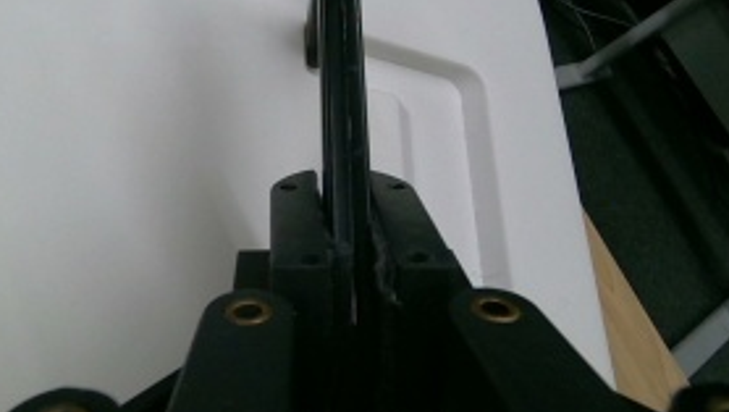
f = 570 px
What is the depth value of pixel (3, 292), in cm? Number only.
10.9
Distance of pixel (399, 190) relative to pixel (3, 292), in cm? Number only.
8.3
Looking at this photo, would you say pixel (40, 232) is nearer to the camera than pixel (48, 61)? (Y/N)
Y
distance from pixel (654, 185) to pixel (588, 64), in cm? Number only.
39.5
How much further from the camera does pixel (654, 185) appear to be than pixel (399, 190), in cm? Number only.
163.7
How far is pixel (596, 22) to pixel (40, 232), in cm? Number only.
202.6
